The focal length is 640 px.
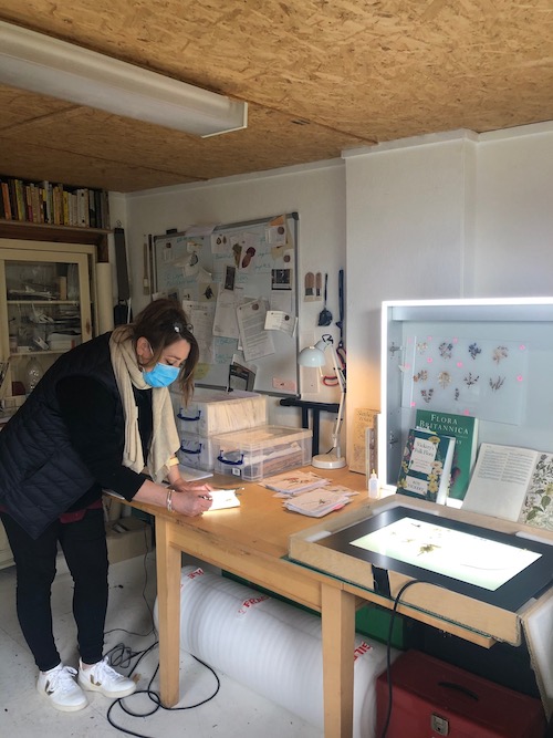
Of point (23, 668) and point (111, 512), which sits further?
point (111, 512)

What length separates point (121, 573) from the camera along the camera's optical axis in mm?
3242

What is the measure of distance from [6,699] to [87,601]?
0.44 m

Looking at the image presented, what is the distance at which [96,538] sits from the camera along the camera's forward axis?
7.61 feet

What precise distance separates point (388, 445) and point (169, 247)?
1849 millimetres

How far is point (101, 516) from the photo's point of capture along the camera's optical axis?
7.65ft

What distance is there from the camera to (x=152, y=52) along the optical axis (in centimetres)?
156

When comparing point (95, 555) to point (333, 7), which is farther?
point (95, 555)

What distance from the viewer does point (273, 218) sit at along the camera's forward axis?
2.95 metres

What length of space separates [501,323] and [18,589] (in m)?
1.88

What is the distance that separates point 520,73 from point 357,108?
499 mm

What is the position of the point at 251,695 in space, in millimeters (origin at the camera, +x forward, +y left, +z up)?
(2285, 89, -1163)

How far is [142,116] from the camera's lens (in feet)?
5.94

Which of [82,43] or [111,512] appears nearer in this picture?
[82,43]

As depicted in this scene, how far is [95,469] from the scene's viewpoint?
201cm

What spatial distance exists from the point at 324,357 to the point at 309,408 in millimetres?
260

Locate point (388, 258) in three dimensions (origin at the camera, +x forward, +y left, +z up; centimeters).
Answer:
(241, -42, 42)

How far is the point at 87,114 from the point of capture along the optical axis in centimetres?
208

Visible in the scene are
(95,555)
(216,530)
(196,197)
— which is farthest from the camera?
(196,197)

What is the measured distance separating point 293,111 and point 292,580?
1415mm

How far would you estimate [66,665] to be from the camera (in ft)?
8.15

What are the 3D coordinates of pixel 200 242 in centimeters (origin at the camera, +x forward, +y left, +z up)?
(331, 39, 65)

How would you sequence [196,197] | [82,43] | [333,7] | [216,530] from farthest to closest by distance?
[196,197] → [216,530] → [82,43] → [333,7]
